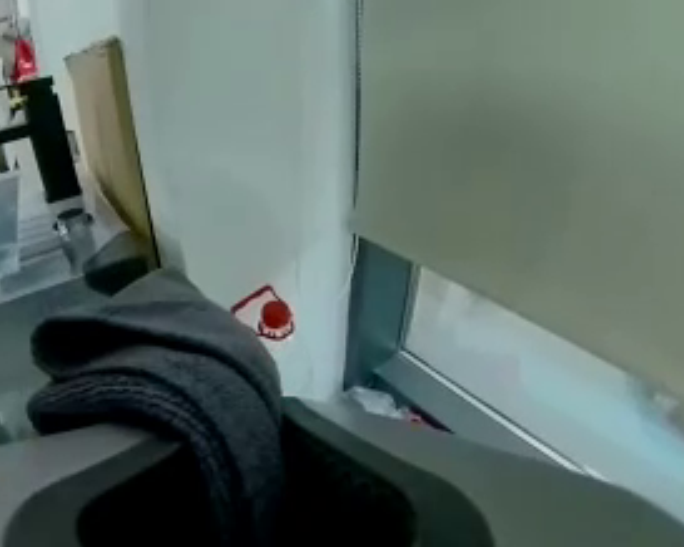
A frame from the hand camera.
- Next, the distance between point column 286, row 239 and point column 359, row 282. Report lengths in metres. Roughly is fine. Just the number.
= 0.15
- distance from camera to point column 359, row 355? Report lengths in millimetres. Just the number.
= 634
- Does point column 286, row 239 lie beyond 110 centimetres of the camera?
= no
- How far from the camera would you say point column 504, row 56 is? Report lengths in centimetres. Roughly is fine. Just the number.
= 27
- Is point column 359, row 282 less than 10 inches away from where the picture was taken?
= no
